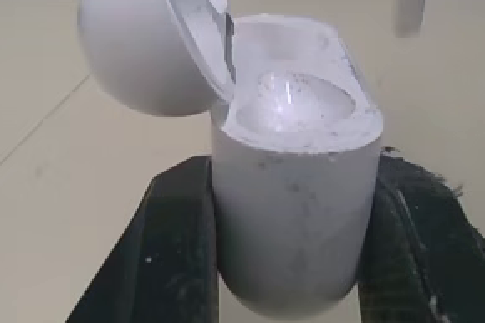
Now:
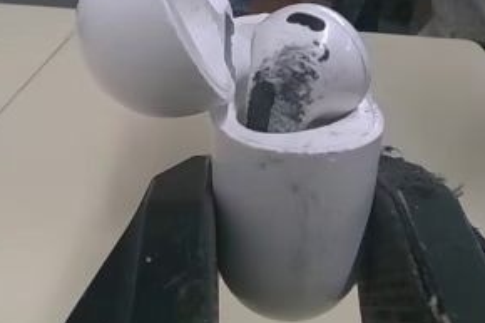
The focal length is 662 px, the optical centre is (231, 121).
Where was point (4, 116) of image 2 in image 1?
hidden
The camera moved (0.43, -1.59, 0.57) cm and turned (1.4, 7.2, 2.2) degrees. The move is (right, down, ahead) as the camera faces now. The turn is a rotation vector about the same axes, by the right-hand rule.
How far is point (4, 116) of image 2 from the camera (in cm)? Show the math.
Match in image 1: hidden, so can't triangulate
Depth by eye ≈ 43.2 cm
